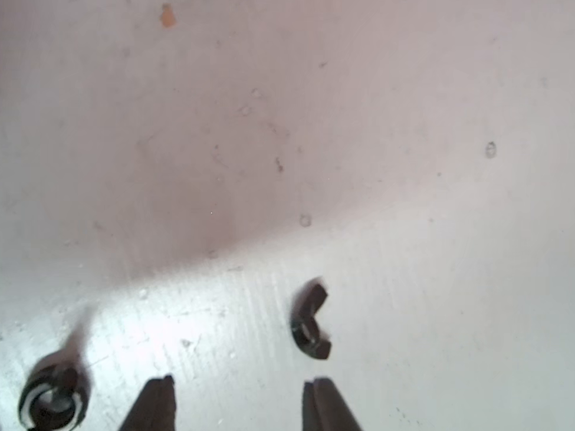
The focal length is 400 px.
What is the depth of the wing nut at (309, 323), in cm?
13.9
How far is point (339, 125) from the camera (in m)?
0.140
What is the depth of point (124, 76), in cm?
12.1
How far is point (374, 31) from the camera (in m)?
0.138
